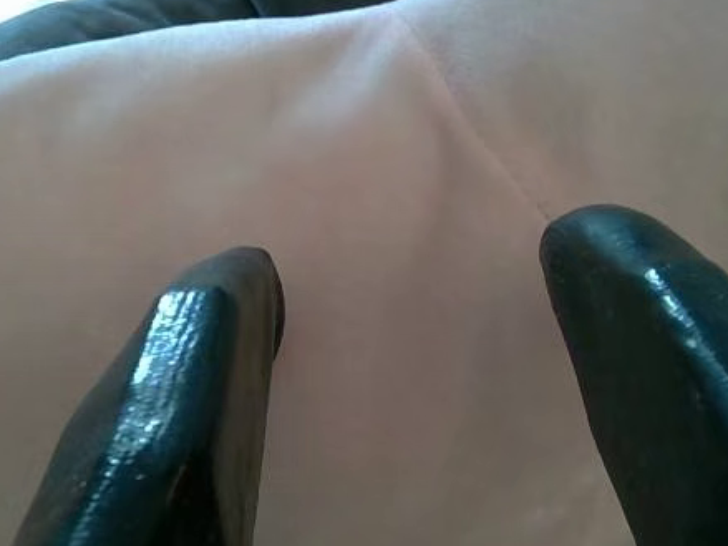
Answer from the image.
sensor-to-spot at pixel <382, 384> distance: 11.0 centimeters
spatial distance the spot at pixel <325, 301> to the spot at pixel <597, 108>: 6.2 centimeters
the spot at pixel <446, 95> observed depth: 12.0 centimeters
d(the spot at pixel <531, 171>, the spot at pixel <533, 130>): 0.8 centimeters
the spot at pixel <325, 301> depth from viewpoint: 10.9 centimeters
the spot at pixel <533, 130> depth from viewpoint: 12.4 centimeters
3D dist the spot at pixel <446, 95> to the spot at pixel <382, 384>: 5.2 centimeters
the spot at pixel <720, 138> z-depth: 12.4 centimeters
